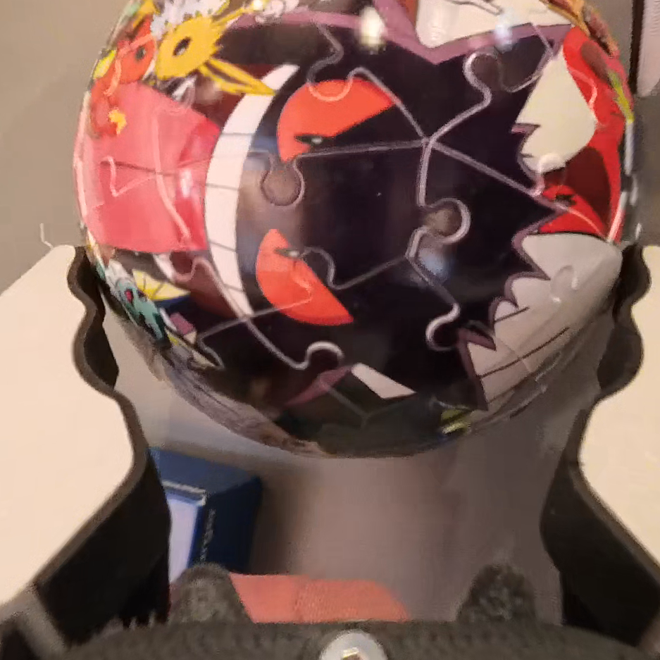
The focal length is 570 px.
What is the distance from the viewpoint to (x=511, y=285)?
9.0 centimetres

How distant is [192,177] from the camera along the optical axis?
88 mm

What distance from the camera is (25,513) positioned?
0.070 meters

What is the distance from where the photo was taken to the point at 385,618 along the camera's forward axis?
0.188 metres

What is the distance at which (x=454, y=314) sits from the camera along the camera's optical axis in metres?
0.090

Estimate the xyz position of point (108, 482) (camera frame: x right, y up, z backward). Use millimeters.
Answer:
(-27, -18, -73)

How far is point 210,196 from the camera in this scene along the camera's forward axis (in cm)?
8.7

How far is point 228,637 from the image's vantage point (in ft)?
0.180

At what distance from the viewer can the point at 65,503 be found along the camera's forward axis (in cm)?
7.1

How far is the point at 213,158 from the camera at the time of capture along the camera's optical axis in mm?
86
